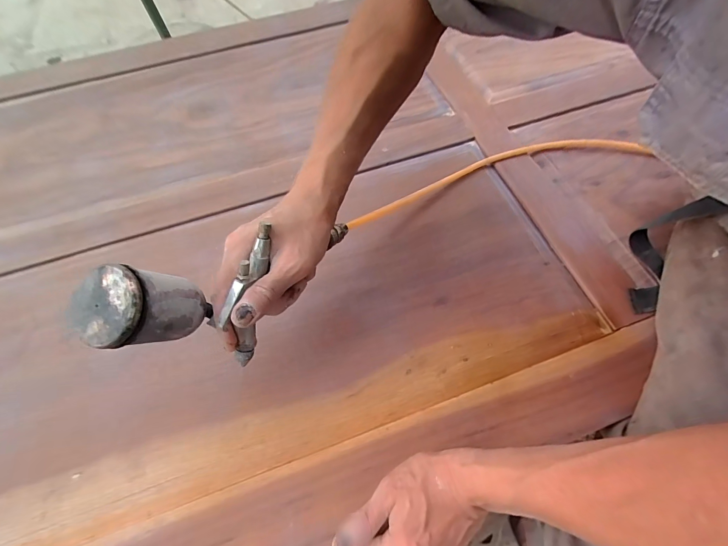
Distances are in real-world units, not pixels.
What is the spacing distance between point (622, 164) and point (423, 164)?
29.4 centimetres

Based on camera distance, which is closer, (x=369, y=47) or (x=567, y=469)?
(x=567, y=469)

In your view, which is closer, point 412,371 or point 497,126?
point 412,371

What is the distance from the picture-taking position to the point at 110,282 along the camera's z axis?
0.738 ft

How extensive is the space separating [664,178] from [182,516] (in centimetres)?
73.5

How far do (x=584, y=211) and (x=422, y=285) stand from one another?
0.850ft

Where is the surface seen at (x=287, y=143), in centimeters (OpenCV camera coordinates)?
(-12.8, -21.6, 56.9)

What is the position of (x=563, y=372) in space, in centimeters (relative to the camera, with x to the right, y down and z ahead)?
(21.9, 10.9, 37.5)

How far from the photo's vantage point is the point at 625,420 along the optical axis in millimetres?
354

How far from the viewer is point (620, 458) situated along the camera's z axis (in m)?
0.20

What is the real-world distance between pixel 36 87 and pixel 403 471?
967 millimetres

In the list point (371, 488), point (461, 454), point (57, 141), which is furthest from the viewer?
point (57, 141)

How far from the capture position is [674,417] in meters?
0.30

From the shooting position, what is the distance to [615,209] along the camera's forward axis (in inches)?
18.69

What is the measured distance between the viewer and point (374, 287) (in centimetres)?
42.9

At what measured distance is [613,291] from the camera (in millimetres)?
419

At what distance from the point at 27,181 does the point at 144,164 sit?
0.610 ft

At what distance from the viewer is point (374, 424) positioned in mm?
359

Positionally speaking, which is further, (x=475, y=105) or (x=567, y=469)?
(x=475, y=105)

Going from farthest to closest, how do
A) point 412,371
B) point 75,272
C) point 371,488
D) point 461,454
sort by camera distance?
point 75,272 → point 412,371 → point 371,488 → point 461,454

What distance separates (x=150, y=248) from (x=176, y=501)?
31.4 centimetres

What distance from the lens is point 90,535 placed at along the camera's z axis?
0.32 metres

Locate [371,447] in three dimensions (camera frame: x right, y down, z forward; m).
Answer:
(0.008, 0.177, 0.346)
